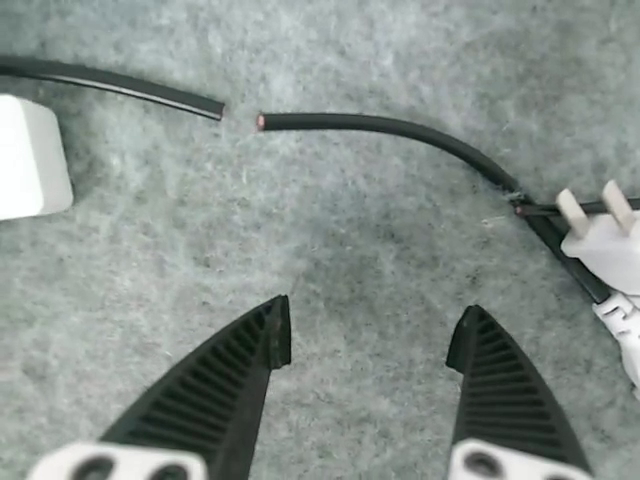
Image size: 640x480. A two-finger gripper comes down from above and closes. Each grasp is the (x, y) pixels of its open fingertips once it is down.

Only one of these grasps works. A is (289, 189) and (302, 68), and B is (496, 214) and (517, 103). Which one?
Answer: A

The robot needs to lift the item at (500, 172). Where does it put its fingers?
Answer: [[325, 187], [356, 66]]

